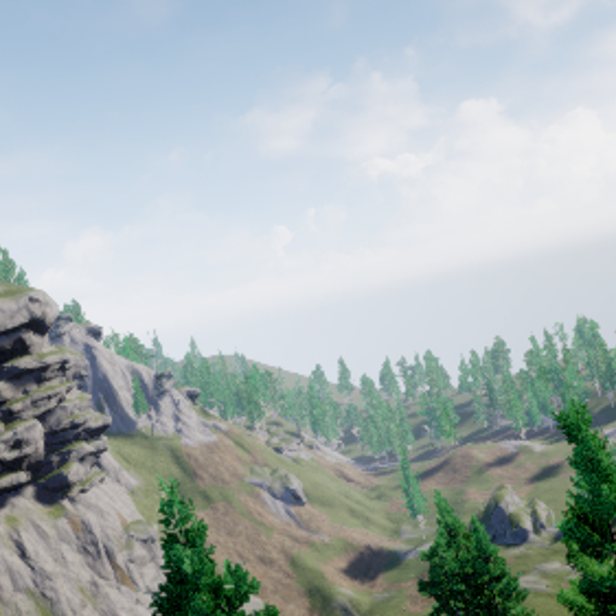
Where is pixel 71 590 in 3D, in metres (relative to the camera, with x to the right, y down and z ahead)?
(-22.45, 27.13, 73.74)

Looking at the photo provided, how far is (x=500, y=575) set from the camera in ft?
146

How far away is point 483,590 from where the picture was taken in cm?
4411

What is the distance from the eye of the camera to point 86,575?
76406 mm

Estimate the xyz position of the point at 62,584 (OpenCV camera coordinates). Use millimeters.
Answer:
(-23243, 26411, 73578)

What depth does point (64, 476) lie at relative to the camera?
81843mm

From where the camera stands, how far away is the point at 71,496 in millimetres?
82470

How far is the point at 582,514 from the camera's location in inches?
650

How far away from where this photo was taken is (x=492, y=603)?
4332 cm

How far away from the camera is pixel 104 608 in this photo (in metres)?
74.5

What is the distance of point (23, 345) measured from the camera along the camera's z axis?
80.5 m
